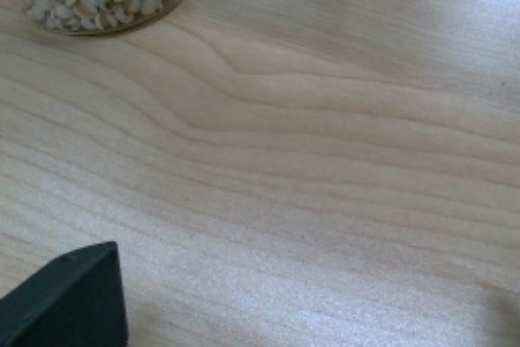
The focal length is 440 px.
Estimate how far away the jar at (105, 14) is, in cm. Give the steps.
Actual span ≈ 4.5 cm
Edge pixels: (25, 14), (167, 14)
Apparent span = 167 - 25 = 142 px
Depth = focal length * actual span / apparent span = 440 * 4.5 / 142 = 13.9 cm
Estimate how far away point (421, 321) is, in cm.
10.0
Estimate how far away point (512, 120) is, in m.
0.13
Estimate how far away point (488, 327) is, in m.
0.10
